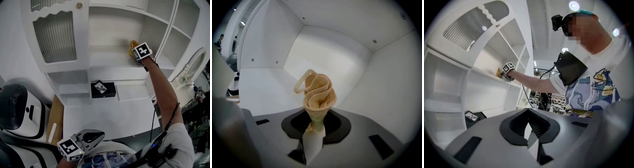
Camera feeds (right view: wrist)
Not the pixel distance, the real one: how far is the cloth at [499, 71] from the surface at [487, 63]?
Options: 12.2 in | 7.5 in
7.5 in
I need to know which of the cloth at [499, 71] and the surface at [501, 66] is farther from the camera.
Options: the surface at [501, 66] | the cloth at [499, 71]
the surface at [501, 66]
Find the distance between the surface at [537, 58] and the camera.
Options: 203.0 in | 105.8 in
203.0 in
